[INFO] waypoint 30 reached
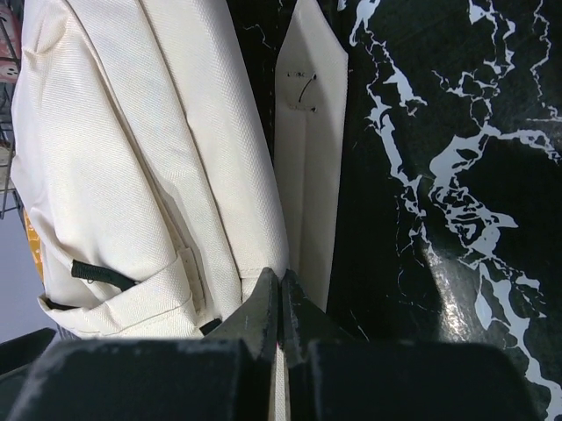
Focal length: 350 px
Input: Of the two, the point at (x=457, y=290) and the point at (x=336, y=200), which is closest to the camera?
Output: the point at (x=457, y=290)
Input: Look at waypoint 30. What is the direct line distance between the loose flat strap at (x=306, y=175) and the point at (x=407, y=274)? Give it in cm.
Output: 7.1 cm
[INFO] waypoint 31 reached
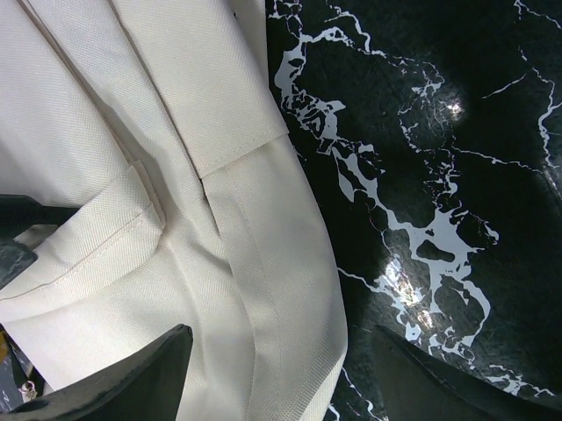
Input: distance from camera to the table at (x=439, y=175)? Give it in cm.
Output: 16.5 cm
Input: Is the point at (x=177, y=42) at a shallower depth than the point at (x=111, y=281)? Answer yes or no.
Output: yes
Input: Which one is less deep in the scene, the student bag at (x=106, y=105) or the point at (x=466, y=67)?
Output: the point at (x=466, y=67)
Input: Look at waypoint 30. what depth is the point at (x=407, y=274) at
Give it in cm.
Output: 17.1 cm
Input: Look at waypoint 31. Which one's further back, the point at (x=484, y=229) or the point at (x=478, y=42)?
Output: the point at (x=484, y=229)
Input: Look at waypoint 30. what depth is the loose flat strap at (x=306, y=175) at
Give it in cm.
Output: 18.2 cm
